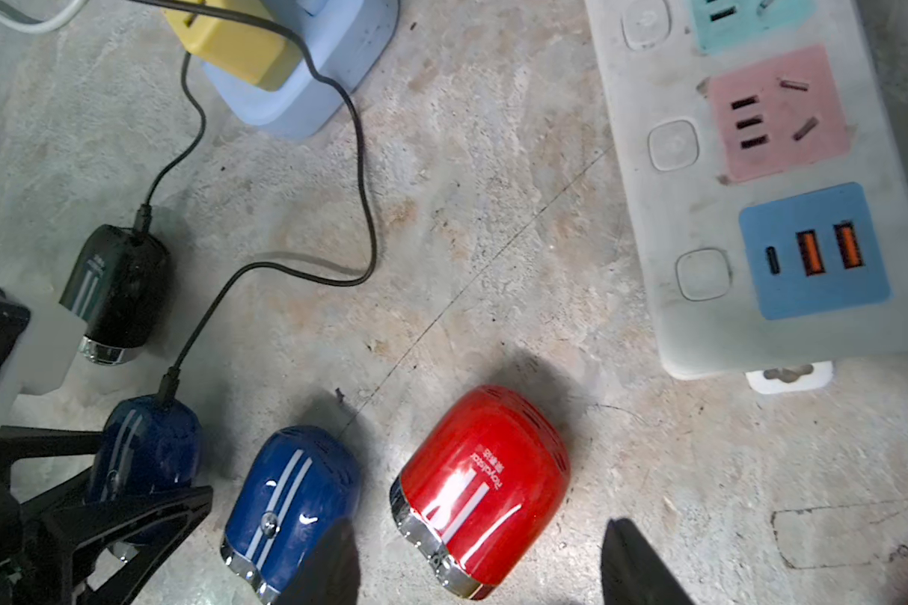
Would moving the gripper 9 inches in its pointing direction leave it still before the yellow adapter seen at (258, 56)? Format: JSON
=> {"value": false}
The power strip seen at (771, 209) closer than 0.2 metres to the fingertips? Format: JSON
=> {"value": true}
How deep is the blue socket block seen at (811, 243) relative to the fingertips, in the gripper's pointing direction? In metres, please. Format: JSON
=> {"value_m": 0.080}
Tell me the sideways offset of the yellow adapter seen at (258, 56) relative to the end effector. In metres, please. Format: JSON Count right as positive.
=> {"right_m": -0.093}
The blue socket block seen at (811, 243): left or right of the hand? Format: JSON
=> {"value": "right"}
